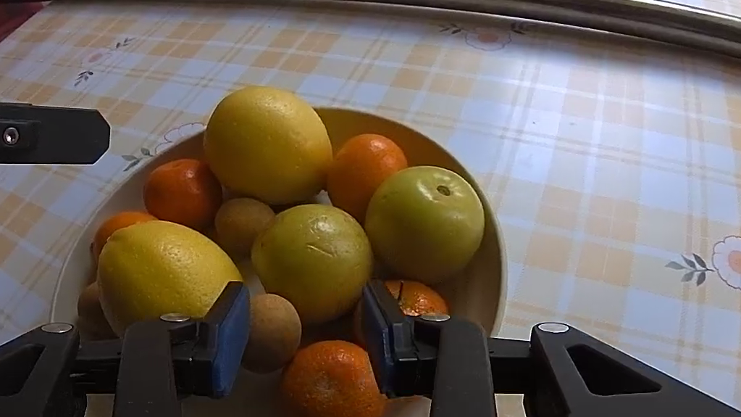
Q1. Planning a pinch grasp on the green apple seen at (424, 217): how wide is it?
a: 0.217 metres b: 0.099 metres c: 0.045 metres
A1. c

Q2. Give your best guess for how wide the lemon seen at (267, 145) is.
a: 0.017 metres b: 0.033 metres c: 0.113 metres d: 0.061 metres
A2. d

Q3. From the camera's point of view, which is nearer: the tangerine seen at (183, 191) or the green apple seen at (424, 217)?
a: the green apple b: the tangerine
A3. a

Q4. For the log: distance between the lemon seen at (267, 145) and the green apple seen at (424, 217)?
a: 0.045 metres b: 0.140 metres c: 0.080 metres
A4. c

